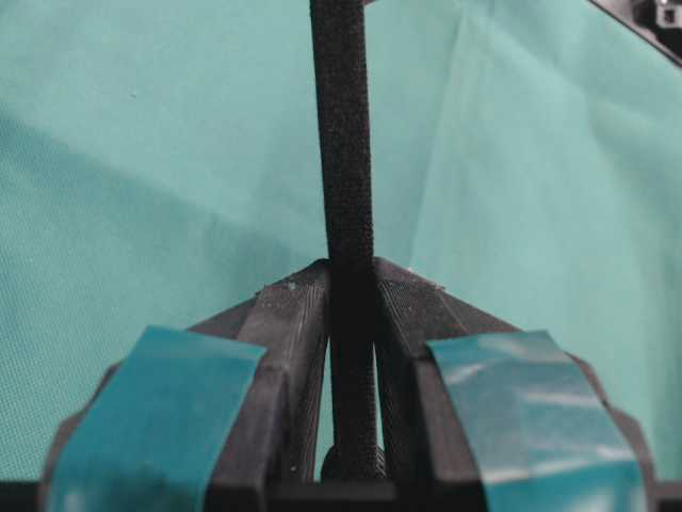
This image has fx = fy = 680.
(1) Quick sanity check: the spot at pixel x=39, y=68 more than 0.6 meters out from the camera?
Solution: No
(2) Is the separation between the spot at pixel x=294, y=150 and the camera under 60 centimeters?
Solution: Yes
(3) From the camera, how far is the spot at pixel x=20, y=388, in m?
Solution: It's about 0.245 meters away.
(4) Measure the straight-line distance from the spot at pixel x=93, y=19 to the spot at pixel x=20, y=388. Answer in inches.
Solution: Approximately 7.3 inches.
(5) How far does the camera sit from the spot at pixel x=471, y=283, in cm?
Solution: Maybe 37.5 centimeters.
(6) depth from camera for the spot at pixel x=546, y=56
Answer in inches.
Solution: 20.5 inches.
